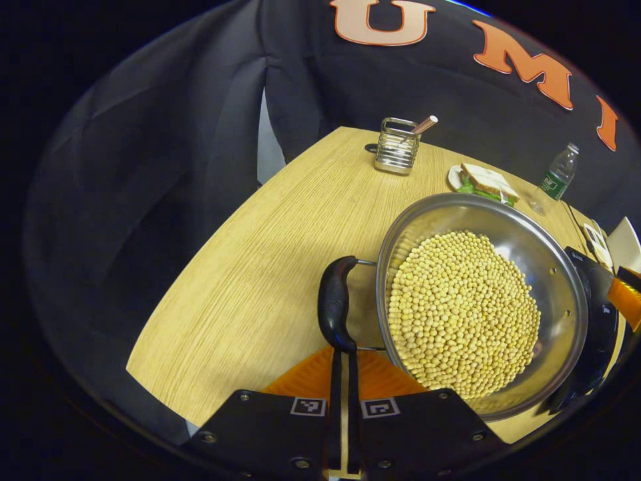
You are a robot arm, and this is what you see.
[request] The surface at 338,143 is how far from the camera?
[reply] Approx. 47.7 cm.
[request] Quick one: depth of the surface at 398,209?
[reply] Approx. 30.4 cm.
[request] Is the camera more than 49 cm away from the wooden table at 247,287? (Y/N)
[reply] N.
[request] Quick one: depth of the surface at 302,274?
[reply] Approx. 22.2 cm.
